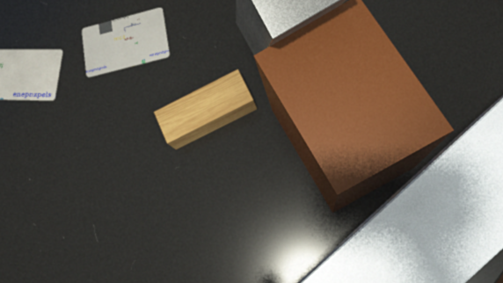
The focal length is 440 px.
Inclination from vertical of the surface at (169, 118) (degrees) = 90
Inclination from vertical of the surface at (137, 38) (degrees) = 90
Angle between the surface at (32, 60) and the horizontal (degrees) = 0
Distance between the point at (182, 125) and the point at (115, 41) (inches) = 5
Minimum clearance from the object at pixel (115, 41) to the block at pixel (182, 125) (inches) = 2
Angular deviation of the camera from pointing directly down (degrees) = 17
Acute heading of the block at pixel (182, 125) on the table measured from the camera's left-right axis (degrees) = 25
